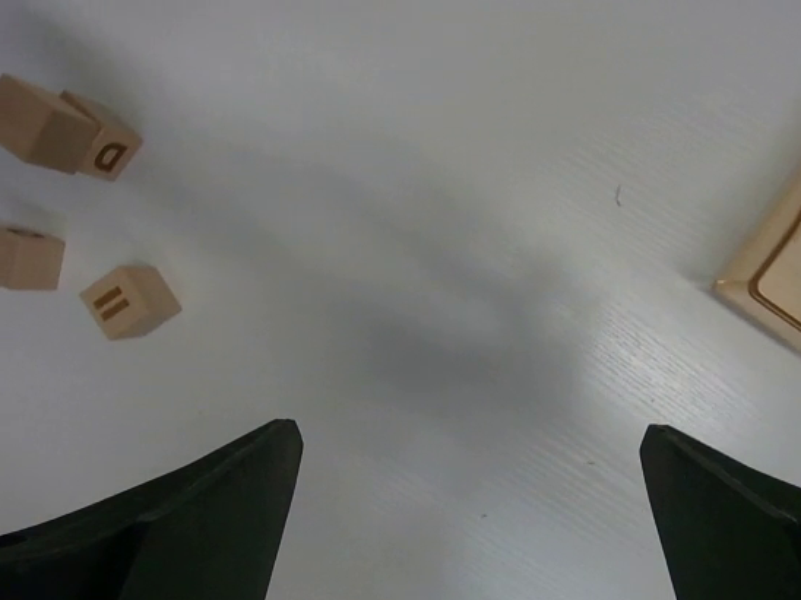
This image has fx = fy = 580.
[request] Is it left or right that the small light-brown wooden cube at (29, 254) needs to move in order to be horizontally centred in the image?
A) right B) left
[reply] A
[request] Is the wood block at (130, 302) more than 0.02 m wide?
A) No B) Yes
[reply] B
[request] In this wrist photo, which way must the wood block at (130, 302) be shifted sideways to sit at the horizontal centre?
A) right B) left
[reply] A
